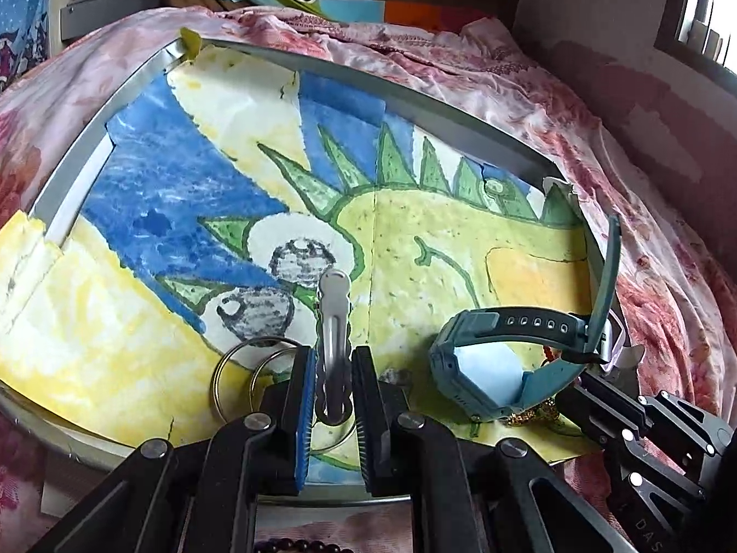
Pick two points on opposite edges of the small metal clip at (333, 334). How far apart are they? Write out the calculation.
Actual span ≈ 5.8 cm
Endpoints: (333, 269), (333, 425)
Span in pixels = 425 - 269 = 156 px
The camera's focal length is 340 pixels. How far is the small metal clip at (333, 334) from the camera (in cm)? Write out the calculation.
Depth = focal length × actual span / span in pixels = 340 × 5.8 / 156 = 12.6 cm
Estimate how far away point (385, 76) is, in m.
0.528
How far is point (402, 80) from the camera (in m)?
0.517
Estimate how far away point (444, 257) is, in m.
0.193
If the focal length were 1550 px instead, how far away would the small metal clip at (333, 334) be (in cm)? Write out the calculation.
Depth = focal length × actual span / span in pixels = 1550 × 5.8 / 156 = 57.6 cm
